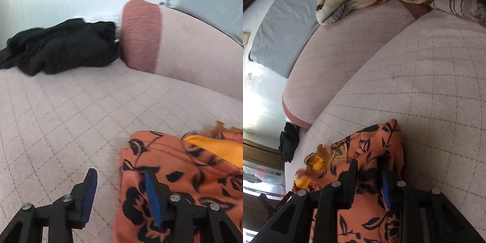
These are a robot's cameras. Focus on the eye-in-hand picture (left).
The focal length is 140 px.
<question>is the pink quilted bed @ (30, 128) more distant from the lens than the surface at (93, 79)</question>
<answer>nope</answer>
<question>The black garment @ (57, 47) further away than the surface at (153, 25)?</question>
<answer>nope</answer>
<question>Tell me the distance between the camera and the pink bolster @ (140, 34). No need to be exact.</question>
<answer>346 millimetres</answer>
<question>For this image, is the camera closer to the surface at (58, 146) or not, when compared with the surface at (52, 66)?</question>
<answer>yep</answer>
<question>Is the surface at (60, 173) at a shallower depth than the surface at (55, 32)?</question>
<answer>yep</answer>
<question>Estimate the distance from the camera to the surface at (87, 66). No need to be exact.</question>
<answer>318 millimetres</answer>
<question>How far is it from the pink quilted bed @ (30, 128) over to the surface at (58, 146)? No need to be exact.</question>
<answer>60 millimetres</answer>
